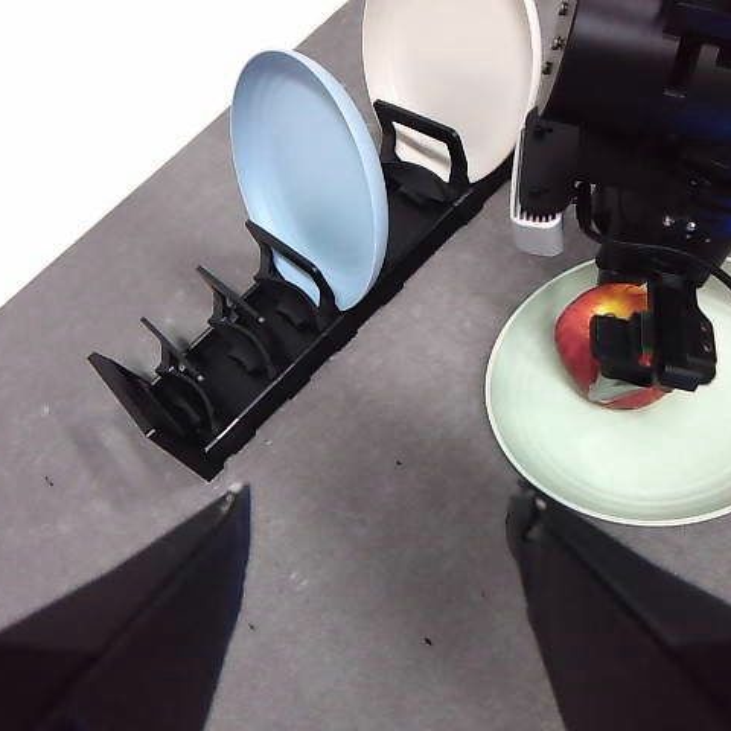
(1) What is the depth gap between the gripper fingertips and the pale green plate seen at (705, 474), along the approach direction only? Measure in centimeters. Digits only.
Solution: 24.5
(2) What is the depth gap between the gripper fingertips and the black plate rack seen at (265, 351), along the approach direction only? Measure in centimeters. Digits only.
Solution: 41.8
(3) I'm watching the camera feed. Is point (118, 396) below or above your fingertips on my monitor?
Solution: above
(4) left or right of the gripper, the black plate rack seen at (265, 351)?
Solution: left
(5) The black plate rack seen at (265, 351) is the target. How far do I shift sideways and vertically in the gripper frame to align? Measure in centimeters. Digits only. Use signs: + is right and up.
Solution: [-9.4, -11.3]
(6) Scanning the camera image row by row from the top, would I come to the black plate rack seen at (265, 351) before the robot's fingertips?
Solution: yes
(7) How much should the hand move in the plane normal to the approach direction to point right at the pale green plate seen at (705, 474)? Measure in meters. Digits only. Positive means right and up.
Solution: [+0.191, -0.130]
